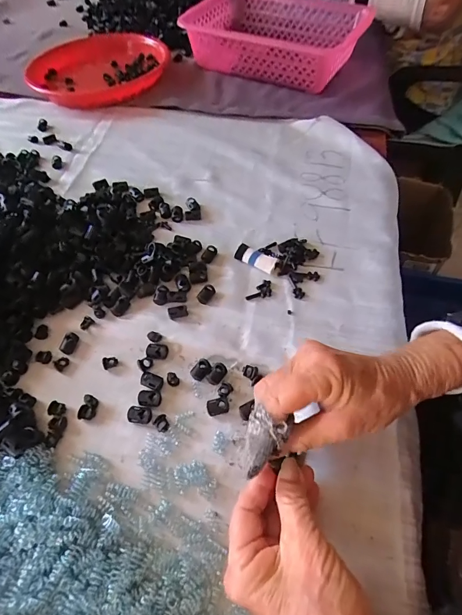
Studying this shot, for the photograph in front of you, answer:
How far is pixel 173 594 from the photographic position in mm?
242

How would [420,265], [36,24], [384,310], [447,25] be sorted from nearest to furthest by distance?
[384,310], [447,25], [420,265], [36,24]

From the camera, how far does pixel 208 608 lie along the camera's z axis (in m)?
0.240

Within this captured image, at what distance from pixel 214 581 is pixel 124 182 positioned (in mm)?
445

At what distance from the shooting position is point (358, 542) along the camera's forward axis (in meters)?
0.259

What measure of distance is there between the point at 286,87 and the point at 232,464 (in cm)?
56.2

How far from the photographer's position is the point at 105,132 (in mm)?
566

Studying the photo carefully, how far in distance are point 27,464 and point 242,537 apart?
0.175 metres

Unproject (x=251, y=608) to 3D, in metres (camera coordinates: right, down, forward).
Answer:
(0.012, 0.171, 0.206)

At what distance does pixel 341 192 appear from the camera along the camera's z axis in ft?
1.508

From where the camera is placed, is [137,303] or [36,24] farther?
[36,24]

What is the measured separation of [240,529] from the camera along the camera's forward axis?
0.760ft

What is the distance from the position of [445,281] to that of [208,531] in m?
0.592

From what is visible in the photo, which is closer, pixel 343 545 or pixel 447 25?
pixel 343 545

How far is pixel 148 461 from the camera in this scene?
0.294 metres

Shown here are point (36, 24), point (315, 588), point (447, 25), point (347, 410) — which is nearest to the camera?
point (315, 588)

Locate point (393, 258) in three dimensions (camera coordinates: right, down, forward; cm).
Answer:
(18.1, -5.5, 40.5)

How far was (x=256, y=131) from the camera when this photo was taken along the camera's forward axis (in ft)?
1.762

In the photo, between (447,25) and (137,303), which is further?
(447,25)

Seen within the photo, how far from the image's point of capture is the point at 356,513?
0.270 meters

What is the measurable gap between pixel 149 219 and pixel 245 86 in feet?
0.991

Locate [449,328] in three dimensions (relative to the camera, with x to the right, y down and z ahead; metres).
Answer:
(0.162, 0.016, 0.269)

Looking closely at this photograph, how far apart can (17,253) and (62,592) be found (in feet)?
0.984
